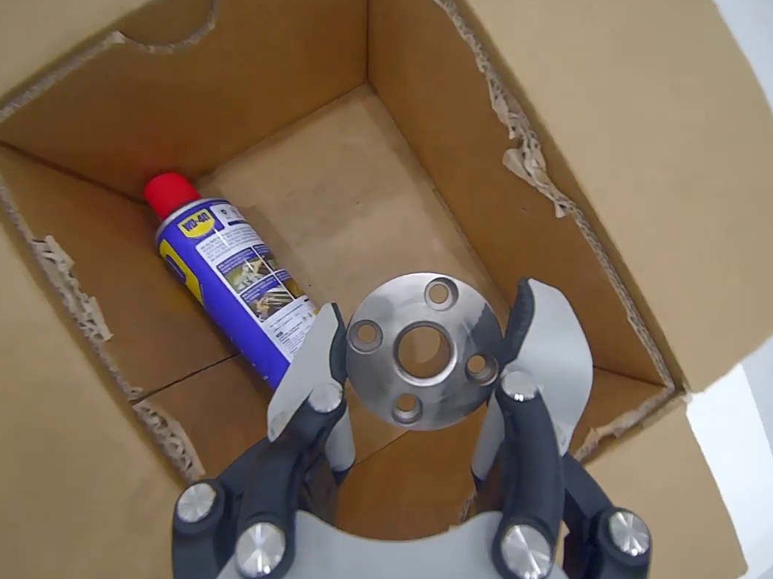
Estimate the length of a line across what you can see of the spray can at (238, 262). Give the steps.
Actual size: about 6.2 cm
Opposite edges: (196, 298), (264, 241)
Size in pixels = sqrt((264 - 196)^2 + (298 - 241)^2) = 89 px
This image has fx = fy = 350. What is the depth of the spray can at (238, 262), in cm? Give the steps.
Depth = focal length * actual size / size in pixels = 350 * 6.2 / 89 = 24.4 cm
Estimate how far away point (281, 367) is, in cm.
24.8
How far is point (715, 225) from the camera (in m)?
0.175
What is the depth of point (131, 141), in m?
0.212
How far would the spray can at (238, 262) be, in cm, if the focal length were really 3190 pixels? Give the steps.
Depth = focal length * actual size / size in pixels = 3190 * 6.2 / 89 = 222.2 cm
